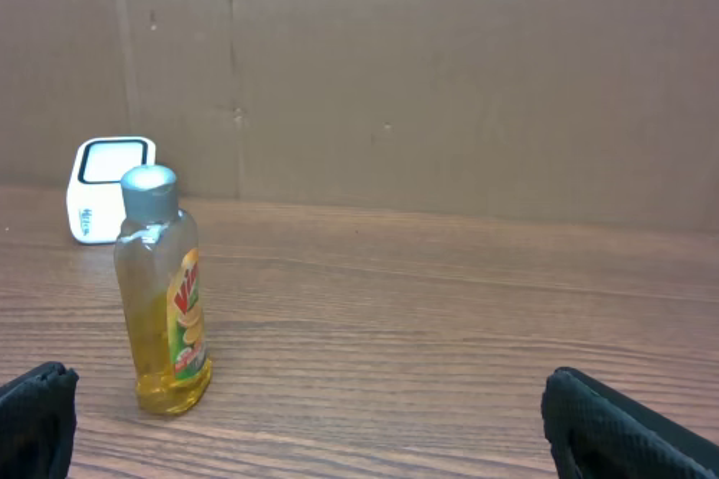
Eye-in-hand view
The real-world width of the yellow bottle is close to 46 millimetres.
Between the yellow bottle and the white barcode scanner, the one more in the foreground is the yellow bottle.
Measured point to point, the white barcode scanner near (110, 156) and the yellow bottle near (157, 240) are 327 millimetres apart.
